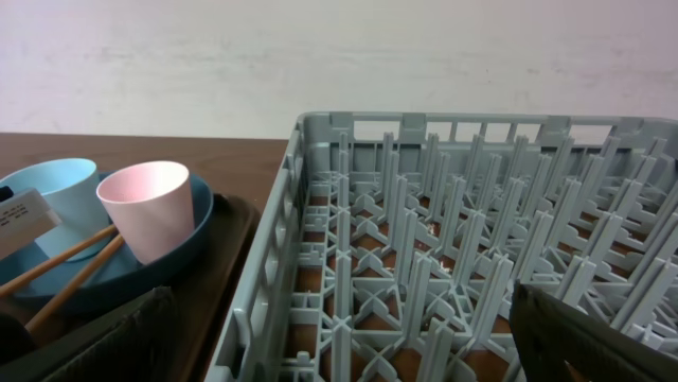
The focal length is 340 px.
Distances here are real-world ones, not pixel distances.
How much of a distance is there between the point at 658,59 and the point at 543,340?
65.6 centimetres

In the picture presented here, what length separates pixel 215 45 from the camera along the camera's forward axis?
54.1cm

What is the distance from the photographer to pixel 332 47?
20.95 inches

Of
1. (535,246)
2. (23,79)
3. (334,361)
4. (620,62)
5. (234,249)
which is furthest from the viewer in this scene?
(23,79)

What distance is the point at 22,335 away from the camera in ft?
0.459

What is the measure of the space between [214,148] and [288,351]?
1.352ft

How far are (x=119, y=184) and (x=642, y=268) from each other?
1.612ft

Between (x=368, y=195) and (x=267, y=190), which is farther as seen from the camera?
(x=267, y=190)

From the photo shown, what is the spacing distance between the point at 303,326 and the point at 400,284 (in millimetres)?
92

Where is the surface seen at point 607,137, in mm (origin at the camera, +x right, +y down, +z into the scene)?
(337, -65, 422)

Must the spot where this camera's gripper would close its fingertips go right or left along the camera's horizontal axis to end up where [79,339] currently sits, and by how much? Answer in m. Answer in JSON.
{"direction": "left", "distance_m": 0.049}

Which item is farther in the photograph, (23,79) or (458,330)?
(23,79)

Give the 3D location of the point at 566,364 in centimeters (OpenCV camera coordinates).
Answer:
(5.3, 4.0, 7.8)

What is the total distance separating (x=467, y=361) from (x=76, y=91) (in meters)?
0.709

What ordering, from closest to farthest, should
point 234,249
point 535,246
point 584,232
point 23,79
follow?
point 535,246 → point 234,249 → point 584,232 → point 23,79

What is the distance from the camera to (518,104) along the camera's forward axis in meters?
0.558

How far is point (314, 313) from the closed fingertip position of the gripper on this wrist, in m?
0.196

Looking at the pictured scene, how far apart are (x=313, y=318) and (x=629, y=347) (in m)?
0.242

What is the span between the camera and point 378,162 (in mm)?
450

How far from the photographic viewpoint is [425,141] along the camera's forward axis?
1.453 ft

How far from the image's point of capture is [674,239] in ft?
0.892

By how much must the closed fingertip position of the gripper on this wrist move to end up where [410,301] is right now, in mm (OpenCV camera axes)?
(55, 47, 156)

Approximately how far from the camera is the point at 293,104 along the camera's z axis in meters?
0.581

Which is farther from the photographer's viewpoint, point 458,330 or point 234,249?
point 234,249

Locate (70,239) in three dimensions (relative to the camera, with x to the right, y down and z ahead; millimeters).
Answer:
(-251, 47, 322)

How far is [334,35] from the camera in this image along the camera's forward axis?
523 millimetres

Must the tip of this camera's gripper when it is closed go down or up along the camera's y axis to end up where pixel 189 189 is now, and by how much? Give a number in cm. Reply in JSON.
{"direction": "up", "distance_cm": 3.5}
